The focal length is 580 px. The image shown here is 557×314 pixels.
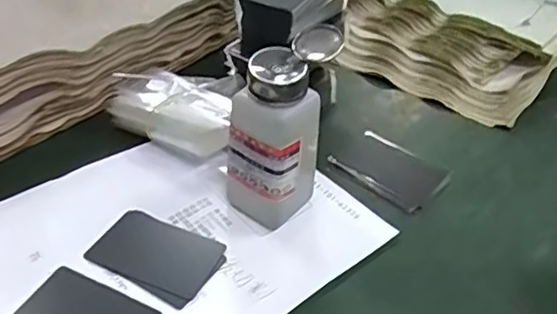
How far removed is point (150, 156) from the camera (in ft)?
1.635

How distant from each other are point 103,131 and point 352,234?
0.857 ft

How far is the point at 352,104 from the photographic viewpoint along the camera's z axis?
1.914ft

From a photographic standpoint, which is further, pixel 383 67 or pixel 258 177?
pixel 383 67

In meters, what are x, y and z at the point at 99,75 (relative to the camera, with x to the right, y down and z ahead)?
(-0.162, -0.074, 0.529)

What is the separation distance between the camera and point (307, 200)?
469 mm

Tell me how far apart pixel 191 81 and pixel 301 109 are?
5.90 inches

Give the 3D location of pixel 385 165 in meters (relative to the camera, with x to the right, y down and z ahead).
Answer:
(0.093, 0.007, 0.510)

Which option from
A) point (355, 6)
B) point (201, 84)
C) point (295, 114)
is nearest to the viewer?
point (295, 114)

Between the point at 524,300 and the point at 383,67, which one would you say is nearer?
the point at 524,300

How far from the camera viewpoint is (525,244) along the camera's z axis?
1.462ft

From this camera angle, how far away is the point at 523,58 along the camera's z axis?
60.0 cm

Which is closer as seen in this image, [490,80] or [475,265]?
[475,265]

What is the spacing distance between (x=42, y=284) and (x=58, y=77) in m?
0.186

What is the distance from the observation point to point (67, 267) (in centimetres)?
40.5

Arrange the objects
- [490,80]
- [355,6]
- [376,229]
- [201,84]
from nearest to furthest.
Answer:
[376,229]
[201,84]
[490,80]
[355,6]

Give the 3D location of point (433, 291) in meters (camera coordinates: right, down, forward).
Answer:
(0.108, 0.094, 0.407)

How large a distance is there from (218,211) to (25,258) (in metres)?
0.142

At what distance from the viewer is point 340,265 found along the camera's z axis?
418mm

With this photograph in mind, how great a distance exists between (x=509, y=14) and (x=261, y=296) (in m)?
0.473

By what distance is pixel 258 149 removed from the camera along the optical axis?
0.404 meters

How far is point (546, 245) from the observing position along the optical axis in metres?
0.446

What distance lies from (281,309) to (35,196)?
21.5 centimetres
